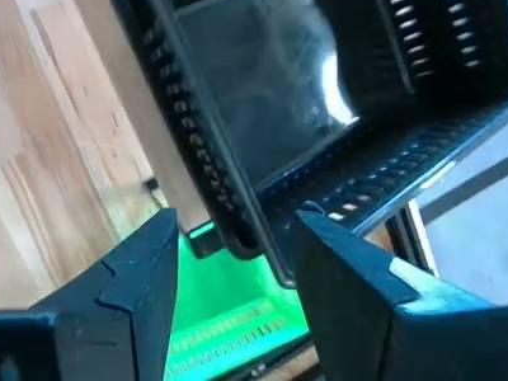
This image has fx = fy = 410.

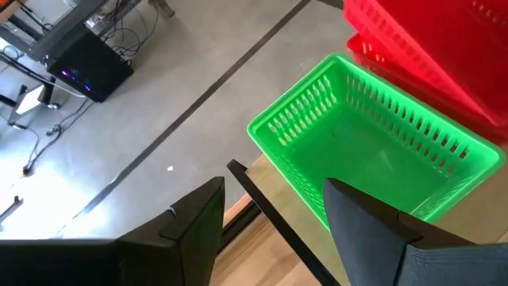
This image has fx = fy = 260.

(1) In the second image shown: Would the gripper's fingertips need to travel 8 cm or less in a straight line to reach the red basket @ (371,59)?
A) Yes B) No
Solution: B
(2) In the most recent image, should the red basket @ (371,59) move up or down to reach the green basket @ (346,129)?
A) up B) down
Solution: B
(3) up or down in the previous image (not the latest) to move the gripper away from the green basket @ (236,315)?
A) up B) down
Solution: A
